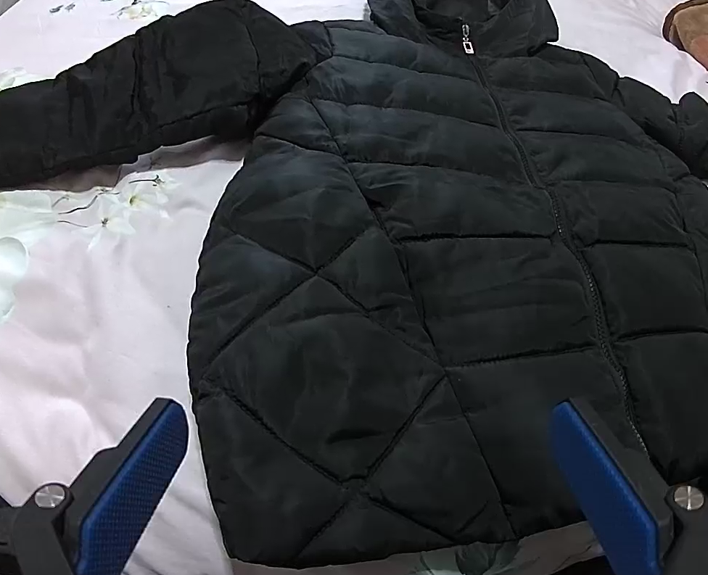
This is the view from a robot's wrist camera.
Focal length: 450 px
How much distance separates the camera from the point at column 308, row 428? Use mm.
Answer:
Approximately 199 millimeters.
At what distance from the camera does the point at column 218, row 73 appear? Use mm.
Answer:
Roughly 335 millimeters.
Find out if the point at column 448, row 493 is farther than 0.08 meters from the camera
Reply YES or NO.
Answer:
YES
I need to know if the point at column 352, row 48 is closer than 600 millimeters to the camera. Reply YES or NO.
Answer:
YES
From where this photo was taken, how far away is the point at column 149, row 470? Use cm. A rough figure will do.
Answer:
Depth: 9 centimeters.
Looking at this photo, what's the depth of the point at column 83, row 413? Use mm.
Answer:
231 millimeters.
